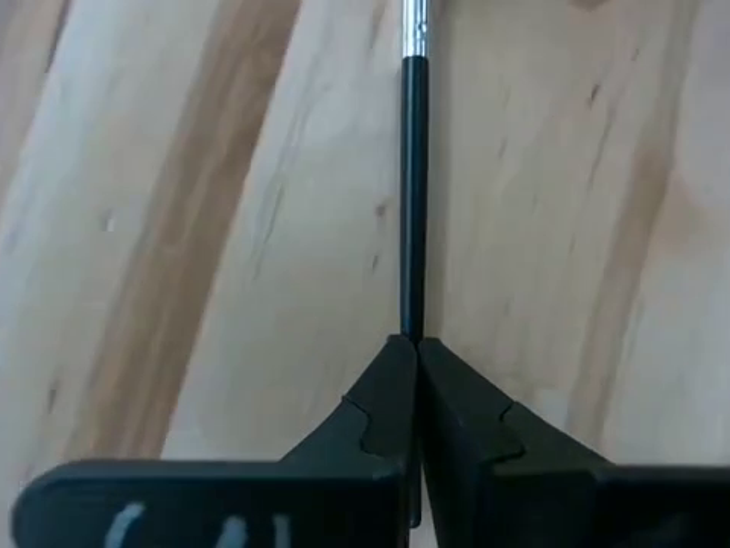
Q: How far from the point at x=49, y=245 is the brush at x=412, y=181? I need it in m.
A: 0.072
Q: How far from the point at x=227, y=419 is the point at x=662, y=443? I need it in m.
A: 0.100
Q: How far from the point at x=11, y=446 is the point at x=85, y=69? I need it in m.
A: 0.073
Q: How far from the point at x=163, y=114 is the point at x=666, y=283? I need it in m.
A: 0.118
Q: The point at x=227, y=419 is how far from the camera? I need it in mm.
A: 99
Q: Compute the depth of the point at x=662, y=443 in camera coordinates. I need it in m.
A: 0.114
